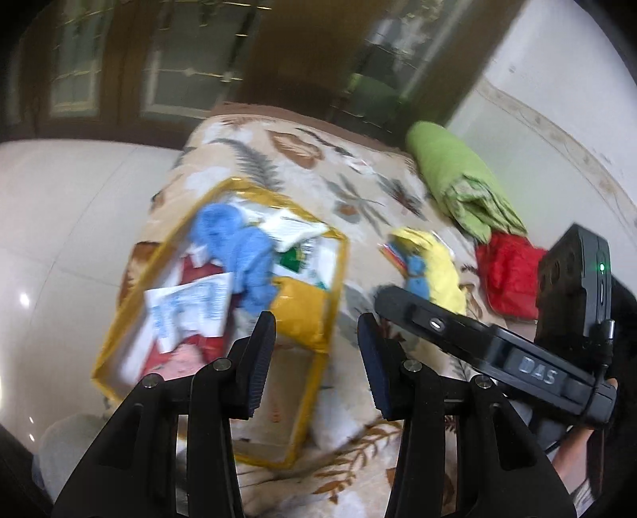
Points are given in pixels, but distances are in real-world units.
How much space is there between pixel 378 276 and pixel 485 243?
0.405 m

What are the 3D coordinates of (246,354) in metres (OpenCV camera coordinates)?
(-0.027, 0.035, 0.087)

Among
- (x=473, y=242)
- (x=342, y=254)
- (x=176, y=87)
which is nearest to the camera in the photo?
(x=342, y=254)

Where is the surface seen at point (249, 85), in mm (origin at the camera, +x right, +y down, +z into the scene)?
(-287, -765, 842)

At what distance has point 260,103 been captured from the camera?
91.8cm

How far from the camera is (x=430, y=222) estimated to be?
0.573 m

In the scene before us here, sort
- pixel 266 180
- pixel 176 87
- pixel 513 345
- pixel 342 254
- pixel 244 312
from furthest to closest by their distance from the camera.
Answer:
pixel 176 87, pixel 266 180, pixel 342 254, pixel 244 312, pixel 513 345

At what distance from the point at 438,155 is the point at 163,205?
681 mm

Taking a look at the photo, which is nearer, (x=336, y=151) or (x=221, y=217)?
(x=221, y=217)

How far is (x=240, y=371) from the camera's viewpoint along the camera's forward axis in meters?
0.077

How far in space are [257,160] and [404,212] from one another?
0.350 metres

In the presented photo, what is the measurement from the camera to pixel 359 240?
1.348 feet

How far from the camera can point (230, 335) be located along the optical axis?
212 millimetres

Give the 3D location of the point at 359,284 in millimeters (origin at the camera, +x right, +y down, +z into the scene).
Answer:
(64, 33, 356)

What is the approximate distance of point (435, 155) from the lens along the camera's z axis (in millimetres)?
610

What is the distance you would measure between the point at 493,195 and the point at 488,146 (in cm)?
59.1

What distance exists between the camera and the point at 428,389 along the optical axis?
0.065 m

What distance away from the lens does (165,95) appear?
790 millimetres

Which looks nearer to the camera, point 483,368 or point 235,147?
point 483,368

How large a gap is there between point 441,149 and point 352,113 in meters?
0.577

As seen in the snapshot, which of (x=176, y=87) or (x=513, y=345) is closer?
(x=513, y=345)

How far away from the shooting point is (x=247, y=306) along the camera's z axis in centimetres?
22.5

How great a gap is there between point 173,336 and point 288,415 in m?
0.123
